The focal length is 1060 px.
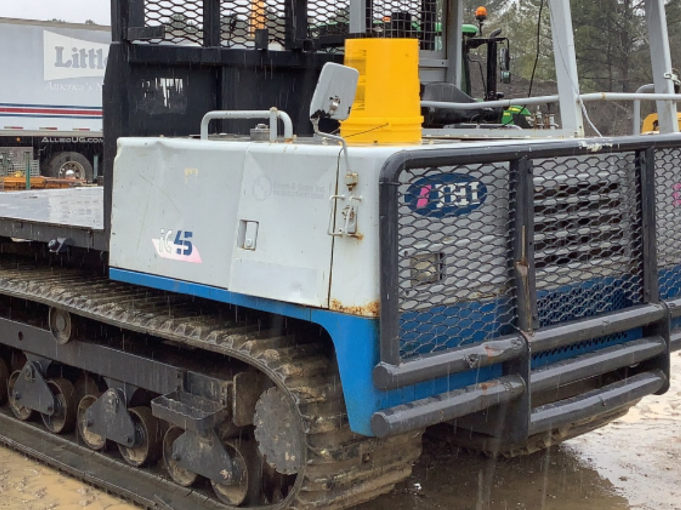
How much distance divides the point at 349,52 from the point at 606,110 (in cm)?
213

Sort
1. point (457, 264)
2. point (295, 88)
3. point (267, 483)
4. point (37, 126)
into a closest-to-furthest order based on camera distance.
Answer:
point (457, 264) → point (267, 483) → point (295, 88) → point (37, 126)

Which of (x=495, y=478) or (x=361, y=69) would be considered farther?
(x=495, y=478)

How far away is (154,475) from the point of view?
505 cm

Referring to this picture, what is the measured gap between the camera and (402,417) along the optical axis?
3669mm

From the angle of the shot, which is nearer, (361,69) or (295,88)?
(361,69)

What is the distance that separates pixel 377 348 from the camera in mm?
3631

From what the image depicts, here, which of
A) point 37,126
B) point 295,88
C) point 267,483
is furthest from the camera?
point 37,126

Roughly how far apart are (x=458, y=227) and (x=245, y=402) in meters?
1.26

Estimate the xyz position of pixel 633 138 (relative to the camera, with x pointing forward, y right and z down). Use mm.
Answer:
(4391, 1202, -482)

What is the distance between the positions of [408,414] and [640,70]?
17.7 m

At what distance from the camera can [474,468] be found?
558cm

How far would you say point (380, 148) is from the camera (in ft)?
12.0

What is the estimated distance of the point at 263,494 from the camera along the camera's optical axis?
461 centimetres

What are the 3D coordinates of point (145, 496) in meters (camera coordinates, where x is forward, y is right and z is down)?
(4.88, -0.90, 1.11)

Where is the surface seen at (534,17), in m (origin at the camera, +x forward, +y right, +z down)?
(19.01, 3.47, -4.26)

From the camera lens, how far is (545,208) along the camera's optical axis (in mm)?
4148

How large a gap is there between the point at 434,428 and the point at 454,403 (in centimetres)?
169

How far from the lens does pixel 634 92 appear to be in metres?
5.48

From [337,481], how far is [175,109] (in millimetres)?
2018

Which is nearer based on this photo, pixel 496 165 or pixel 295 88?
pixel 496 165

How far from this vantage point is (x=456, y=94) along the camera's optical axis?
5337 mm

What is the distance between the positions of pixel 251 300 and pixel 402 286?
25.8 inches
